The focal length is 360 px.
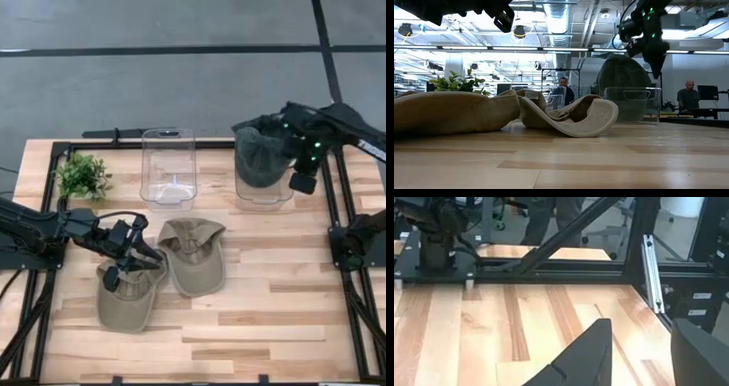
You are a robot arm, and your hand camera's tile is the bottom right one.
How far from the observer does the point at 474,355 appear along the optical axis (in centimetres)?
47.8

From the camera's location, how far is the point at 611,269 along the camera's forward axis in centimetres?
73.0

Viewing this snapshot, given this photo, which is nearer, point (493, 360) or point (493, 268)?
point (493, 360)

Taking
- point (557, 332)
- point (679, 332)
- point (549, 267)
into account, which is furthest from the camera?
point (549, 267)

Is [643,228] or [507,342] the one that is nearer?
[507,342]

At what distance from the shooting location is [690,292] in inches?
29.65

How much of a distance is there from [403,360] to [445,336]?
0.206 ft

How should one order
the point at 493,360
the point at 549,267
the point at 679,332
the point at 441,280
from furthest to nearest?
the point at 549,267, the point at 441,280, the point at 493,360, the point at 679,332

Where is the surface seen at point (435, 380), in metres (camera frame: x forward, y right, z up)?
(0.433, -0.141, -0.101)

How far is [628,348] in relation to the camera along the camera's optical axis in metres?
0.523

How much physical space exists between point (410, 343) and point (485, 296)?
15.4 cm

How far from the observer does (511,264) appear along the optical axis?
0.661 meters

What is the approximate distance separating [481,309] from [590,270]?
239mm

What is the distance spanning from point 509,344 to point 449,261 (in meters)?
0.215

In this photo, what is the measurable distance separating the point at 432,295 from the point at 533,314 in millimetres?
165

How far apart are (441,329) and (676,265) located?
50.7cm

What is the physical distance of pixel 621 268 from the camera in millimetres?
731

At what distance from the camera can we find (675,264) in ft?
2.593

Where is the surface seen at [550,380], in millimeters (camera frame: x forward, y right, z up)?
(68, -2, -17)

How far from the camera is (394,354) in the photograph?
1.535 ft

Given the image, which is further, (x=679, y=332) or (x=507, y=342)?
(x=507, y=342)

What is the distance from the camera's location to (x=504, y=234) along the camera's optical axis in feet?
9.651

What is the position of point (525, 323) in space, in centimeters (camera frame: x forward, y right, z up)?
(55.5, -5.2, -4.8)
